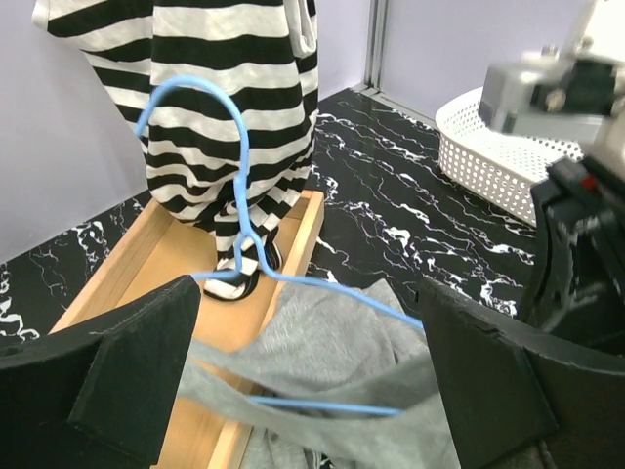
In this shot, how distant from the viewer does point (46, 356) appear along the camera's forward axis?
6.9cm

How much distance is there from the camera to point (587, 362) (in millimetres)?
69

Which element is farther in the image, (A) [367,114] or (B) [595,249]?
(A) [367,114]

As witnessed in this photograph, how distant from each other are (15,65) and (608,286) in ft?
1.902

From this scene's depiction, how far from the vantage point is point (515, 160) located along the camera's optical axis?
0.653m

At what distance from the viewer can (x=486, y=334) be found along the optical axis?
0.306 ft

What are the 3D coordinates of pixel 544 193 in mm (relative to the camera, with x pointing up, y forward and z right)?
(20, 173, 105)

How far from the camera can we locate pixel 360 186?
62.2 centimetres

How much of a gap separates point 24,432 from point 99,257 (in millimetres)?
546

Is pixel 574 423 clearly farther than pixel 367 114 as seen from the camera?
No

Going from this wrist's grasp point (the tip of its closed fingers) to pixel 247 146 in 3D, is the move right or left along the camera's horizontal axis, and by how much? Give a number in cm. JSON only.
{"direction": "left", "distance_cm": 5.1}

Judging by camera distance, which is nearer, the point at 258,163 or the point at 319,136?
the point at 258,163

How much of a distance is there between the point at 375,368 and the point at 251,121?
0.256 m

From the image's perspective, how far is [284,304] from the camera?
403 mm

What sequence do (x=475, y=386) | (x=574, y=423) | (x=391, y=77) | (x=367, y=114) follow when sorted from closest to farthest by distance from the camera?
(x=574, y=423) < (x=475, y=386) < (x=367, y=114) < (x=391, y=77)

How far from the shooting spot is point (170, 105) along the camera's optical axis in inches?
12.52

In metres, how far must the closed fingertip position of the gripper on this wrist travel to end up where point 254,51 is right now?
0.194

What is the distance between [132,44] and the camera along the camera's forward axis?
1.246ft

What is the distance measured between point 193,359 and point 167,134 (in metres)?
0.208

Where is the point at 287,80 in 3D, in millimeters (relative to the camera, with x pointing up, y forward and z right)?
(118, 283, -20)

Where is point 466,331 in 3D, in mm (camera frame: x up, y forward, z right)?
(-26, 105, 42)

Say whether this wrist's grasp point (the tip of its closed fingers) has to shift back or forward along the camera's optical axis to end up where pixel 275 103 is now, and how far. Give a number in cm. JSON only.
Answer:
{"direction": "forward", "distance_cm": 14.7}

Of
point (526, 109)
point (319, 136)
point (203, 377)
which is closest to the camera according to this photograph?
point (526, 109)

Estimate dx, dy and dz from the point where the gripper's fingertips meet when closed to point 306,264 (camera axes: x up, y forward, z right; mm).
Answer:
(-15, 356, -8)

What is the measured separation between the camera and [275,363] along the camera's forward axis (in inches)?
14.18

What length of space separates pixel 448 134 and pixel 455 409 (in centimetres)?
51.0

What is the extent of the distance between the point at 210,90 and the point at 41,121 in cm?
33.7
